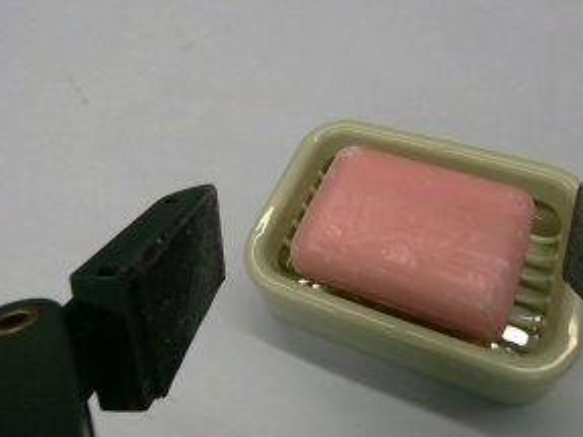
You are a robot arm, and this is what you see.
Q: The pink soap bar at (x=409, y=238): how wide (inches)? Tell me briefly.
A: The pink soap bar at (x=409, y=238) measures 2.0 inches across.
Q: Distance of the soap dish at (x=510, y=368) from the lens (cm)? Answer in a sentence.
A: From the lens, the soap dish at (x=510, y=368) is about 13.6 centimetres away.
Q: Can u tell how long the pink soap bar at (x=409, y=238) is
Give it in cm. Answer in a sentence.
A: Measured end to end, the pink soap bar at (x=409, y=238) is approximately 7.3 centimetres.
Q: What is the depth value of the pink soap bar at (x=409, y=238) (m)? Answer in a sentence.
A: The pink soap bar at (x=409, y=238) lies at roughly 0.147 metres from the camera.
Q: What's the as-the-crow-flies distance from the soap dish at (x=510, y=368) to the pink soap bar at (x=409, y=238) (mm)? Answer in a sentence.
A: distance from the soap dish at (x=510, y=368) to the pink soap bar at (x=409, y=238) is roughly 51 millimetres
